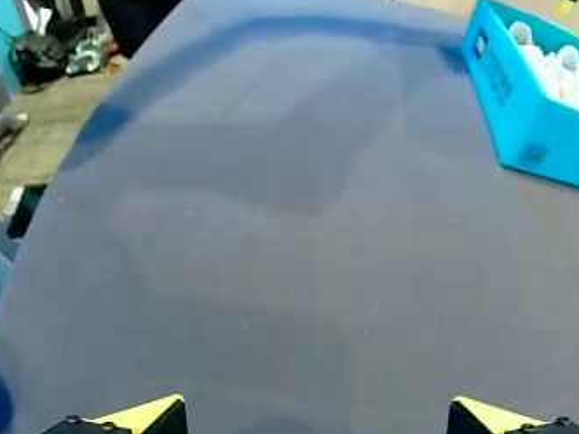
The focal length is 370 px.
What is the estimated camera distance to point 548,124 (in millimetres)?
394

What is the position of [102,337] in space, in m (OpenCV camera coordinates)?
(-0.197, 0.117, 0.330)

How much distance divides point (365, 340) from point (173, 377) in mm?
189

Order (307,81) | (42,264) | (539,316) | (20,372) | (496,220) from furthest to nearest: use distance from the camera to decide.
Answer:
(307,81) → (496,220) → (42,264) → (539,316) → (20,372)

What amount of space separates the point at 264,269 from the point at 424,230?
0.190 metres

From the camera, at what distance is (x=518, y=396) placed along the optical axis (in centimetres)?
29.3

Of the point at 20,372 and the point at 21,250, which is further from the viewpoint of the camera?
the point at 21,250

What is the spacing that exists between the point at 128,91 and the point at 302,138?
0.322 meters

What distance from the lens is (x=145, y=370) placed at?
0.314 meters

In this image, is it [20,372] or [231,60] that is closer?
[20,372]

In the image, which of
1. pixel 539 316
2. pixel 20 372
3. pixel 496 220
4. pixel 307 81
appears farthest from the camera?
pixel 307 81

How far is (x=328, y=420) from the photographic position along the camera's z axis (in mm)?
290

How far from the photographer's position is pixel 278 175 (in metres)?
0.450

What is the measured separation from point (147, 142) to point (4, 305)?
292 mm

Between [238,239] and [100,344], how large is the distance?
7.36 inches

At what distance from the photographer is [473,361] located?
31.8 cm

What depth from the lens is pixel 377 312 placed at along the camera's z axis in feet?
1.150

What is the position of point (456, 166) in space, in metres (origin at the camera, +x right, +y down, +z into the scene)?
(0.228, -0.076, 0.470)

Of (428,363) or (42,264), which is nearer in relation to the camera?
(428,363)

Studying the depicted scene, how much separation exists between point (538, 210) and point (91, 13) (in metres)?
2.970

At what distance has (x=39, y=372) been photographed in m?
0.303

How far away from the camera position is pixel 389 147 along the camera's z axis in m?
0.484

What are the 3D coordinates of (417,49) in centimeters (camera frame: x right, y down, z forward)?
(24.7, -34.6, 65.6)
